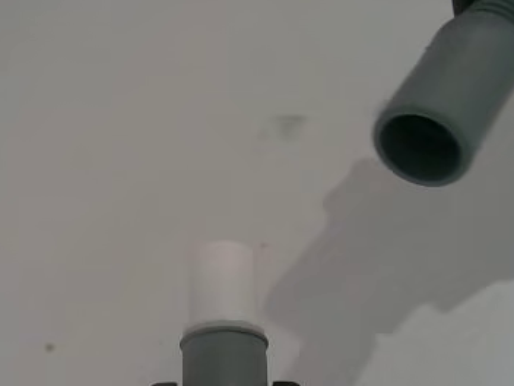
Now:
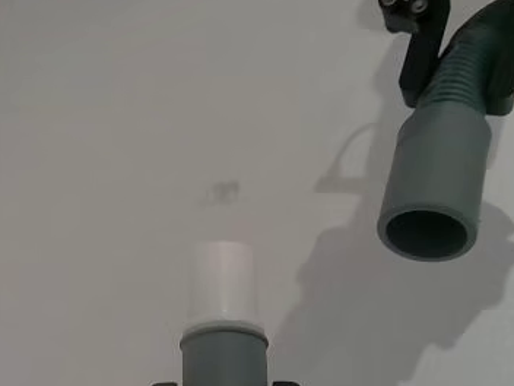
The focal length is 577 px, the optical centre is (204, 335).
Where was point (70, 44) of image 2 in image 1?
out of view
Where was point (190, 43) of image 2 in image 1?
out of view
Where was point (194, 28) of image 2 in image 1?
out of view
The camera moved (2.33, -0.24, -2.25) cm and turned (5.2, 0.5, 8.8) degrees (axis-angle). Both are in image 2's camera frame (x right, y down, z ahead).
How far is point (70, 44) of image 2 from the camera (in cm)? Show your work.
Match in image 1: out of view, so can't triangulate
Depth ≈ 57.9 cm
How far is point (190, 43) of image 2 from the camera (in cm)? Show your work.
Match in image 1: out of view, so can't triangulate
Depth ≈ 52.3 cm
